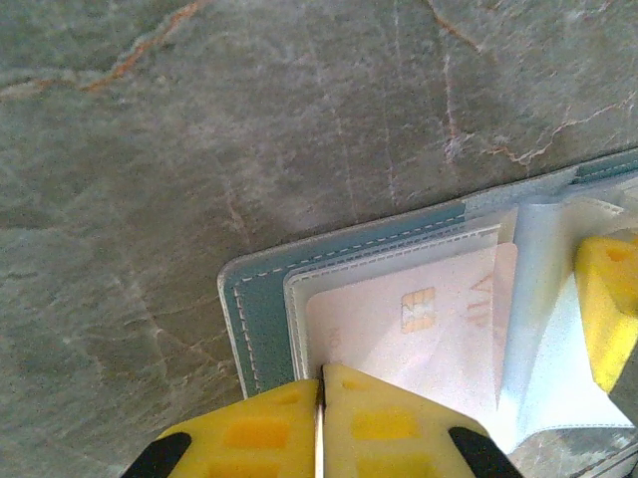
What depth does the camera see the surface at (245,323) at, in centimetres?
8.3 cm

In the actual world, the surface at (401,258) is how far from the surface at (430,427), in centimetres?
3.9 cm

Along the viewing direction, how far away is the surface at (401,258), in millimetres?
92 mm

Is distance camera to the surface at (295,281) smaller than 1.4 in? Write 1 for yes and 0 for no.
0

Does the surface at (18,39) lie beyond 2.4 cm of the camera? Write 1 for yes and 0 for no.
1

